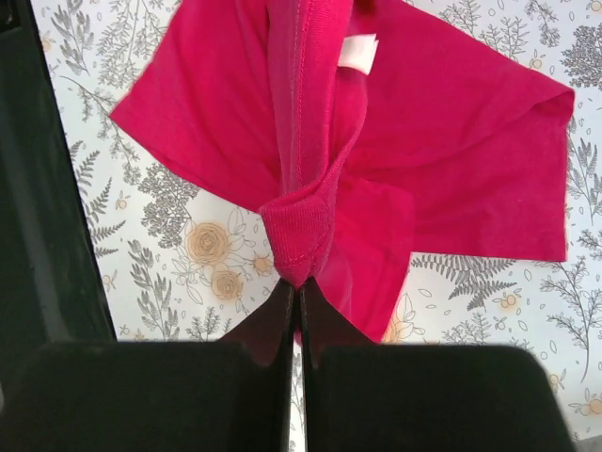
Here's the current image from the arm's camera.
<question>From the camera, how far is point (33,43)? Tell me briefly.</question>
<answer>39.1 centimeters.</answer>
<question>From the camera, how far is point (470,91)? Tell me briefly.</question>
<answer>33.3 centimeters.</answer>
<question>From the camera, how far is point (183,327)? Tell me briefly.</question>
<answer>36.0 centimeters.</answer>
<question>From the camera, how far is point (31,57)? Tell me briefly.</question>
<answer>39.0 centimeters.</answer>
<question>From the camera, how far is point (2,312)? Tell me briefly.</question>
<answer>36.3 centimeters.</answer>
